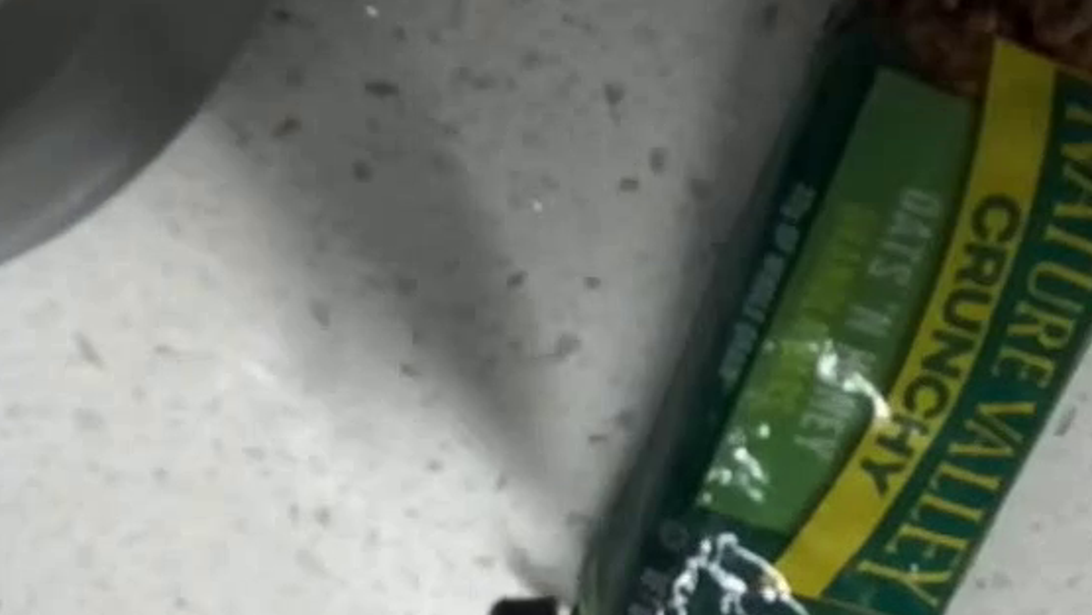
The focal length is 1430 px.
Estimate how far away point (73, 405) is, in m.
0.171
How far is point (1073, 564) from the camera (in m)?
0.203
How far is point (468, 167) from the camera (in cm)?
16.6
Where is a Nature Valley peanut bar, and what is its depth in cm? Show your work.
Position in the image: (947, 219)
Endpoints: (745, 220), (1090, 333)
Size in the image = √((1090 - 745)² + (333 - 220)²) = 363 px
True size ≈ 4.2 cm
Depth = focal length × true size / size in the image = 1430 × 4.2 / 363 = 16.5 cm
